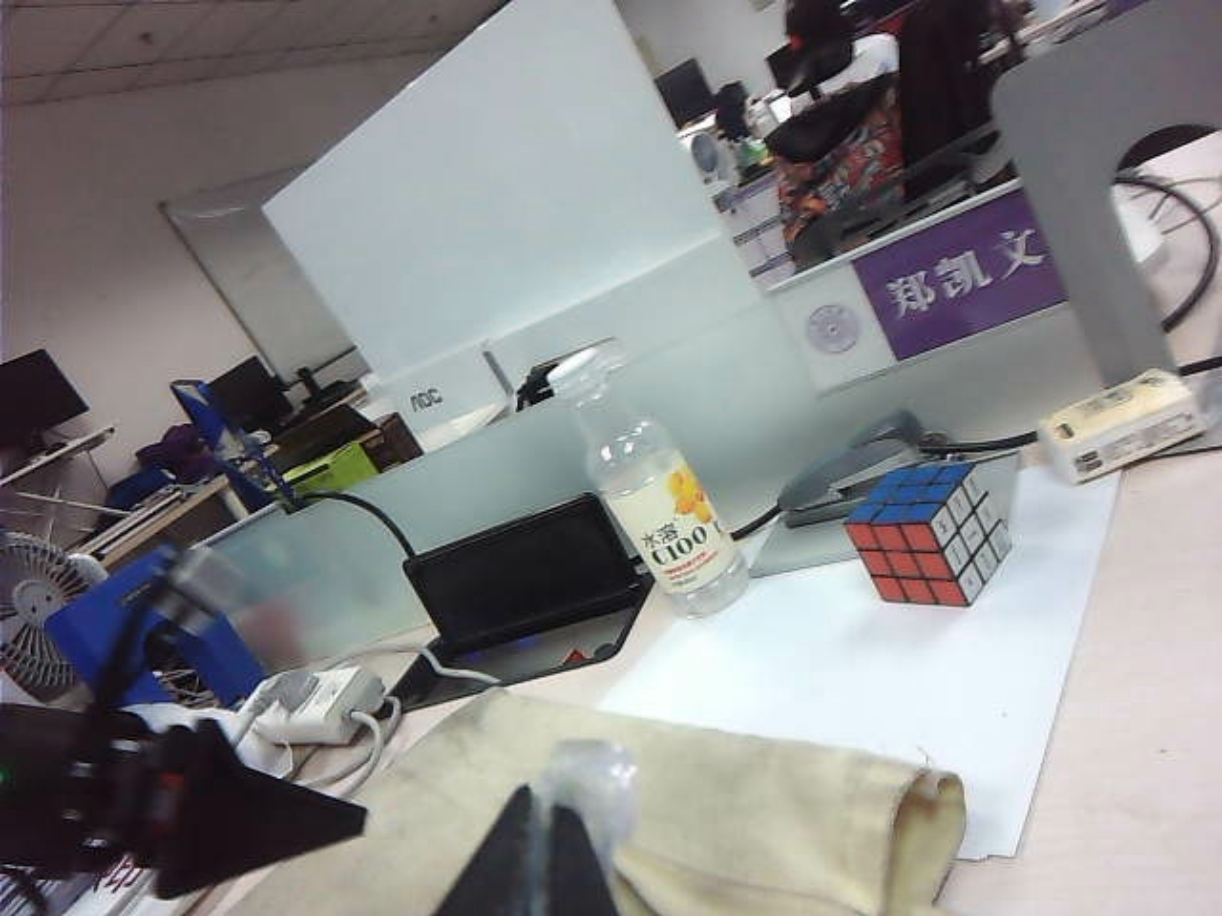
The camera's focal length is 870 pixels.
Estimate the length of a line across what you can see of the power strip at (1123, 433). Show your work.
Actual size: about 4.8 cm
Edges: (1105, 391), (1135, 461)
Size in the image = sqrt((1135 - 1105)^2 + (461 - 391)^2) = 76 px
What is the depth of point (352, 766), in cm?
69.0
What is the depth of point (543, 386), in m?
0.889
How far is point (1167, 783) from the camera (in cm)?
32.2
